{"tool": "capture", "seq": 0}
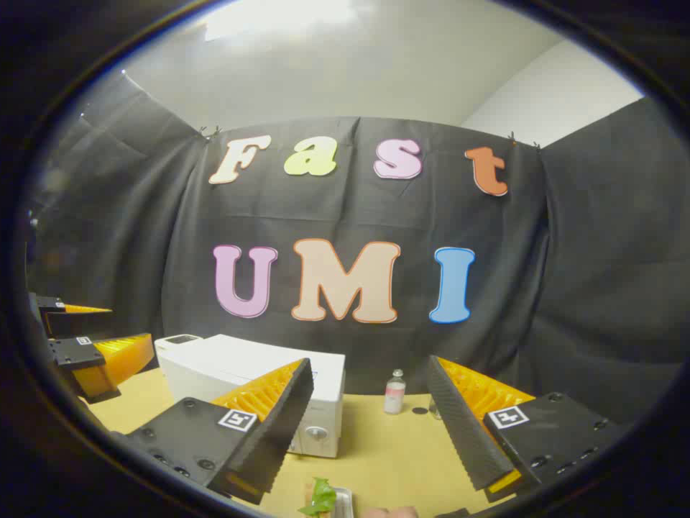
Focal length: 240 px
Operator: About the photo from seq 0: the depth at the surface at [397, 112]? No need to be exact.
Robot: 1841 millimeters
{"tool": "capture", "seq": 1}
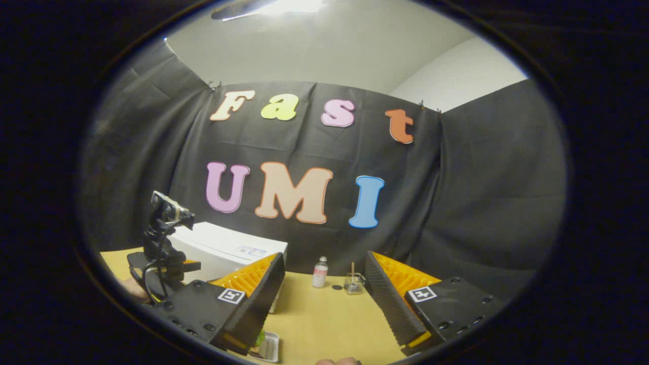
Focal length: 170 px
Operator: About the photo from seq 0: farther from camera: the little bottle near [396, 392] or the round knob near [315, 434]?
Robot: The little bottle
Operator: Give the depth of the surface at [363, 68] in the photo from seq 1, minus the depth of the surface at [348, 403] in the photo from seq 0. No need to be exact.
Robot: 923 millimeters
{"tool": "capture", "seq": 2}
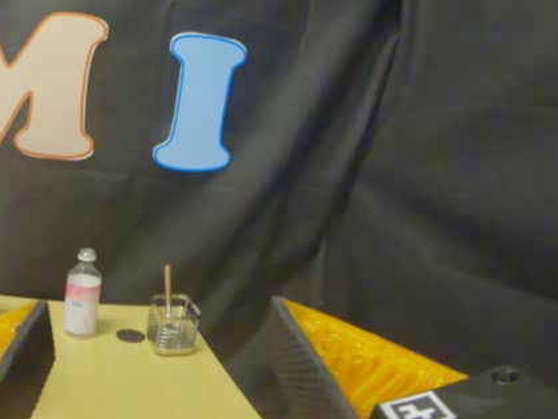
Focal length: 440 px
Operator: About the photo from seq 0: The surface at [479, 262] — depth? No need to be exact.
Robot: 735 millimeters
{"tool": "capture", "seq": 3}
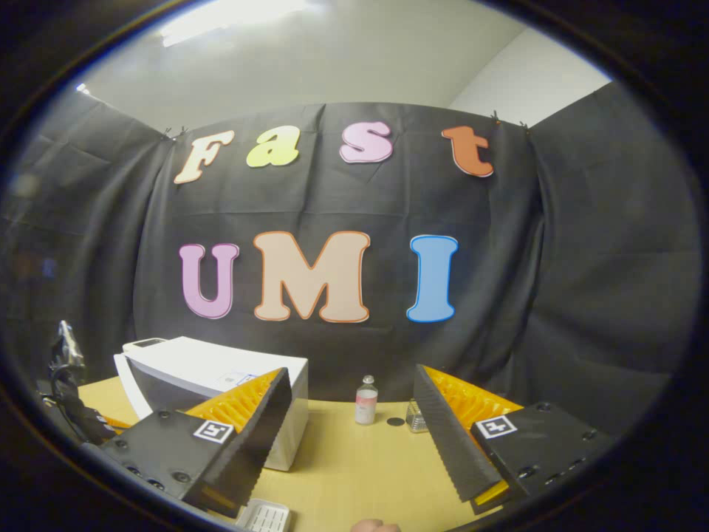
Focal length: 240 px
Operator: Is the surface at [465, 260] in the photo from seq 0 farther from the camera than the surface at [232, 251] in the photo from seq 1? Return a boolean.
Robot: True
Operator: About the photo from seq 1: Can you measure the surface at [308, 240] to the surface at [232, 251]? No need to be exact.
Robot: 420 millimeters
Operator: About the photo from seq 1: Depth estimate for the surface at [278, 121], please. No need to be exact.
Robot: 816 millimeters
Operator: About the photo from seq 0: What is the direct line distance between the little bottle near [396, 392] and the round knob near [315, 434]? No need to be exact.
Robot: 338 millimeters
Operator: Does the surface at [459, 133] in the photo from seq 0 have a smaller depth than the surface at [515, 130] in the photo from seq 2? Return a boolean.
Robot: False
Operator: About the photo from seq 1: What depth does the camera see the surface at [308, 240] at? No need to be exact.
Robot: 765 millimeters
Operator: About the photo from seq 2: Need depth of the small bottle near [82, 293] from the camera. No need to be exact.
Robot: 652 millimeters
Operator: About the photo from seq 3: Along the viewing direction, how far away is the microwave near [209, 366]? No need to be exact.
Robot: 409 millimeters
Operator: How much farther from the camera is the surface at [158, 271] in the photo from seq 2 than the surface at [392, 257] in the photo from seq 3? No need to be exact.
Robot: 144 millimeters
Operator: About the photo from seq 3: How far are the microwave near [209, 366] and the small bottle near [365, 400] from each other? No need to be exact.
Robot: 408 millimeters
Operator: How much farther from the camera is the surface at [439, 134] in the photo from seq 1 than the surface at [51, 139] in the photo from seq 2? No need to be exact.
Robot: 167 millimeters
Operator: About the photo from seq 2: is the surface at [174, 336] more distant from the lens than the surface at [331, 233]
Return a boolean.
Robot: False
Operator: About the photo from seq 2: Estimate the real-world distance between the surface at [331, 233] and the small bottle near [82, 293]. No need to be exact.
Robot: 586 millimeters
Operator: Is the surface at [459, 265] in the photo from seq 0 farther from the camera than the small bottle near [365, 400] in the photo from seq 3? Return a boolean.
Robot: True
